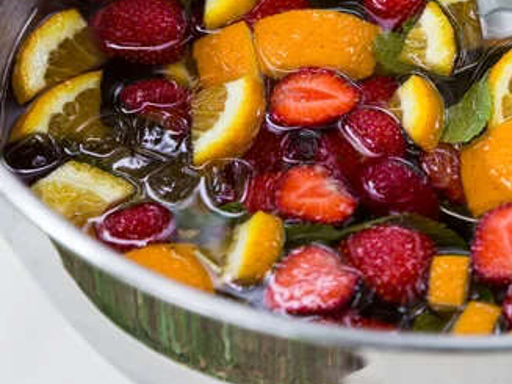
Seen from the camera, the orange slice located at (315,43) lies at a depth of 29 inches.
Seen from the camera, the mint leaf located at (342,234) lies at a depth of 26 inches.
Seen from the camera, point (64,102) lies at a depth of 29 inches.
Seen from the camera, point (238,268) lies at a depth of 26 inches.
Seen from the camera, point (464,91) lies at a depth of 29 inches.
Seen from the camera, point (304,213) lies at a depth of 27 inches.
